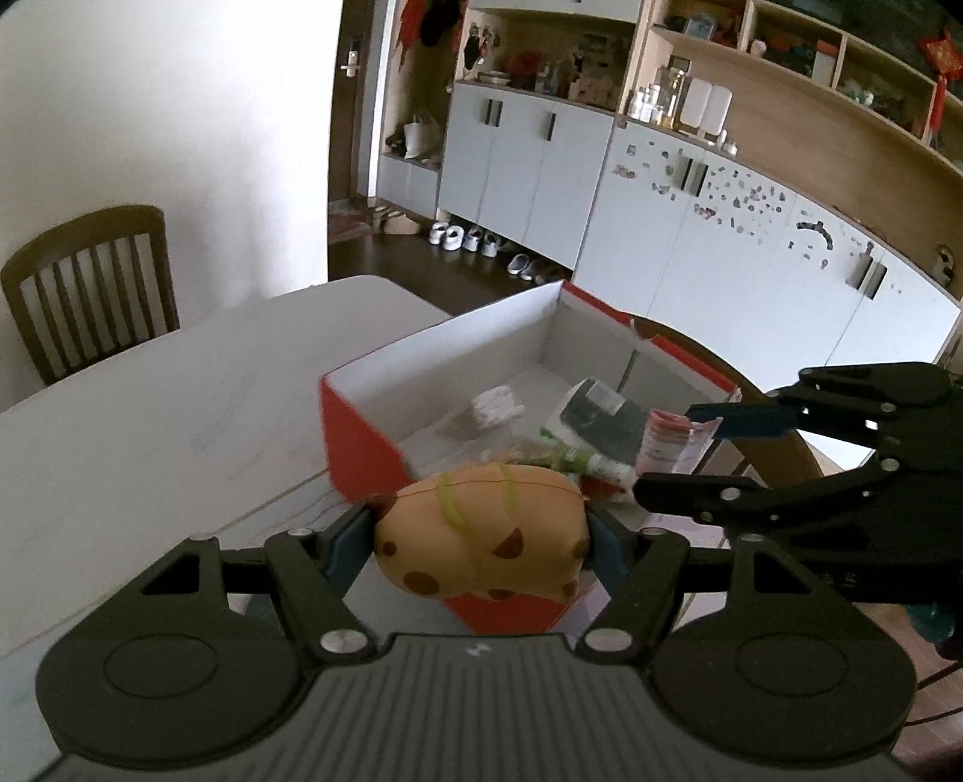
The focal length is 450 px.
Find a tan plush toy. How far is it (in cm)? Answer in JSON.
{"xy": [485, 545], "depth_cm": 12.8}
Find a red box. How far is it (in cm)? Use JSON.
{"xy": [362, 440], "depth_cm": 27.4}
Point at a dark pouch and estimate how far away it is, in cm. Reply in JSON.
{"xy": [602, 415], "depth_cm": 38.6}
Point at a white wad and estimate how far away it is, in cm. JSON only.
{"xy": [497, 406], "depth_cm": 35.6}
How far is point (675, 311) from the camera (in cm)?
183.0
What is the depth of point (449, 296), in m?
2.165
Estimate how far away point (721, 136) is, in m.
1.554
